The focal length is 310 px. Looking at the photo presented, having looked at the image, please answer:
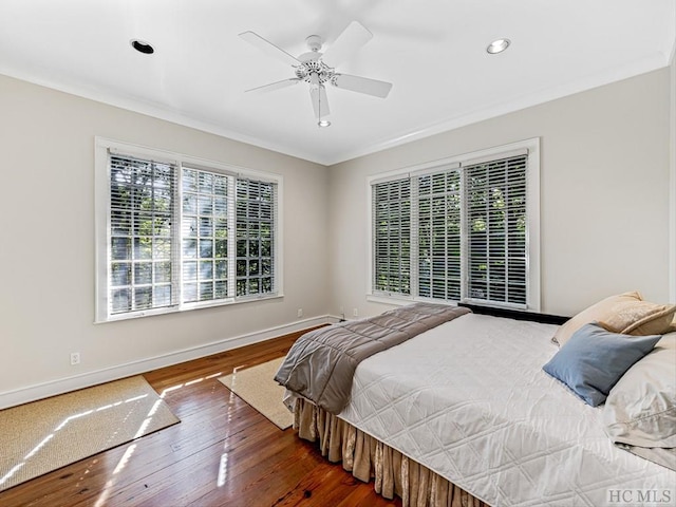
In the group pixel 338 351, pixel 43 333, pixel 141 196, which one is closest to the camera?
pixel 338 351

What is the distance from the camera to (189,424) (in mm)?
2334

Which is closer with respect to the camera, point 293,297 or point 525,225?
point 525,225

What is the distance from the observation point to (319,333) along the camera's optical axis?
2.18 metres

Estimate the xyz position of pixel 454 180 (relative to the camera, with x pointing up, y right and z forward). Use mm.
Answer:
(876, 1393, 3682)

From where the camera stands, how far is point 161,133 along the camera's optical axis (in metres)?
3.36

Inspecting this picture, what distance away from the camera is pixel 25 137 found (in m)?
2.61

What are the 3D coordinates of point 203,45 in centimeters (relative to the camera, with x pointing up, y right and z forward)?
(156, -101, 232)

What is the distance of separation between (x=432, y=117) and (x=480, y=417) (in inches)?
129

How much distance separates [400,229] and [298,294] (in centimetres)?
183

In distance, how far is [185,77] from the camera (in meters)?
2.74

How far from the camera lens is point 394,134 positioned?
4.12m

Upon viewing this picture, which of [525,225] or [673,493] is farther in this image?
[525,225]

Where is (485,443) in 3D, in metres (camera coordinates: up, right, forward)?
(-0.78, 0.61, 1.27)

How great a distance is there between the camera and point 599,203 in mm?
2748

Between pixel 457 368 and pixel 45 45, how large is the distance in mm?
3640

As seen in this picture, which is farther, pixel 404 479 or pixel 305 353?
pixel 305 353

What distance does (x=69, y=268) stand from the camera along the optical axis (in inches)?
111

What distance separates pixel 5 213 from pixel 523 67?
14.7 feet

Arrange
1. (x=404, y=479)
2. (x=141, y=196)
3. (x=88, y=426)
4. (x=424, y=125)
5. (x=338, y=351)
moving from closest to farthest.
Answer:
(x=404, y=479) < (x=338, y=351) < (x=88, y=426) < (x=141, y=196) < (x=424, y=125)

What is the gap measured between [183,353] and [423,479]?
2978 mm

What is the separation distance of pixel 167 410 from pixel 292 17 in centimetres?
308

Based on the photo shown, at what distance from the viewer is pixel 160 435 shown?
219 cm
